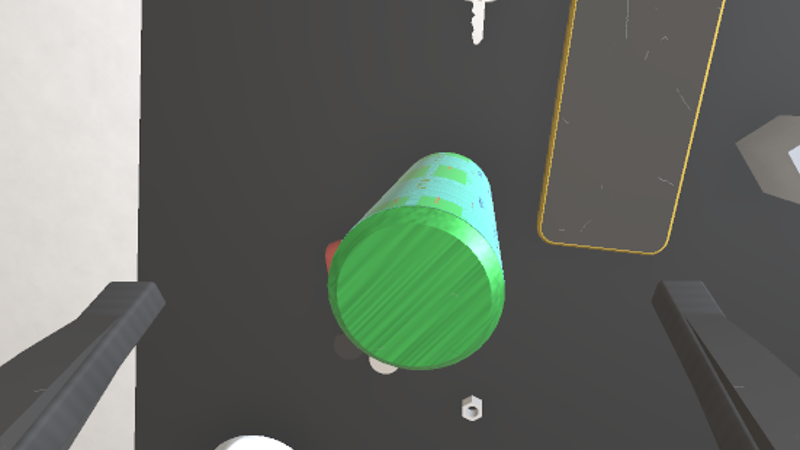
Q1. Left or right: which way must the jaws travel to line up with the spot at <550, 3>?
A1. Right.

Q2. How far ahead, along the approach direction, is the spot at <550, 3> from the gripper fingers? A rough figure will do.
A2. Around 7 inches forward.

Q3. How far forward is the nut at <472, 412>, measured from the fingertips along where the gripper points? A rough figure will do.
A3. 4 inches.

Q4. Quick one: depth of the phone at <629, 96>? A rough figure will do.
A4. Estimated at 9 inches.

Q5. Would you need to slide right to line up with the nut at <472, 412>?
A5. Yep

